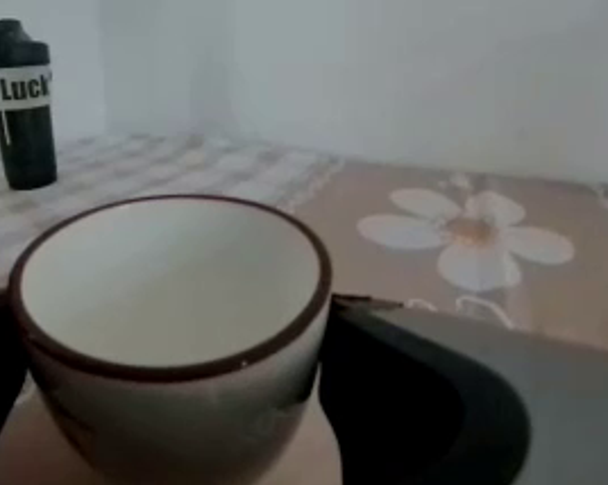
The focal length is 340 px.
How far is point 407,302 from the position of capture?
22.4 centimetres

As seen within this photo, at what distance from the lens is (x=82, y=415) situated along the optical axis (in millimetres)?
74

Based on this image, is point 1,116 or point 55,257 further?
point 1,116

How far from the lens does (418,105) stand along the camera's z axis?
43.5 cm

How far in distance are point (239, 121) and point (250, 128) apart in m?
0.024

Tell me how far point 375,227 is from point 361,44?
0.266 meters

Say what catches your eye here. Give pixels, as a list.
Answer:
- white cup (169, 329)

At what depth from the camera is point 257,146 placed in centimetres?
51.9

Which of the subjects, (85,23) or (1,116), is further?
(85,23)

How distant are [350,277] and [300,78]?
1.127 feet

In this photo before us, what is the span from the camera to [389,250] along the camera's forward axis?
0.910 feet

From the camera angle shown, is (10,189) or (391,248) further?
(10,189)

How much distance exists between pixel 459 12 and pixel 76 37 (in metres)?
0.716

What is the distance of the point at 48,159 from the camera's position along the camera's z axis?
1.087 ft

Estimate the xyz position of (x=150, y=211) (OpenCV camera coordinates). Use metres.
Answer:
(-0.049, -0.008, 0.105)

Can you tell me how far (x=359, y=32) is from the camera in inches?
16.27

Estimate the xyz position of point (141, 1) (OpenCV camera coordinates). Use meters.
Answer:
(-0.289, -0.460, 0.491)

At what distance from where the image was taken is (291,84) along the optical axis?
47.9cm
